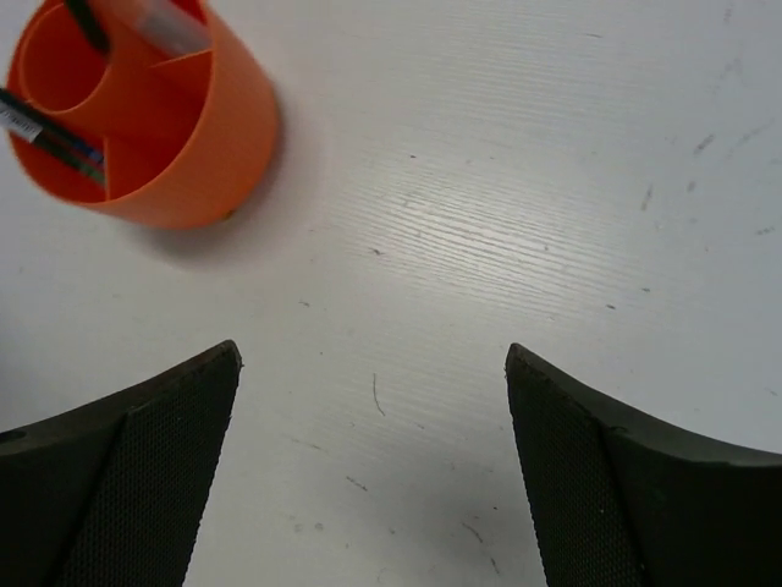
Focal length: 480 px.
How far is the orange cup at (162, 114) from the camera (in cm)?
26.7
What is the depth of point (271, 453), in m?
0.330
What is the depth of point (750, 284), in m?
0.267
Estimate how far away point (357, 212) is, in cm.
32.8
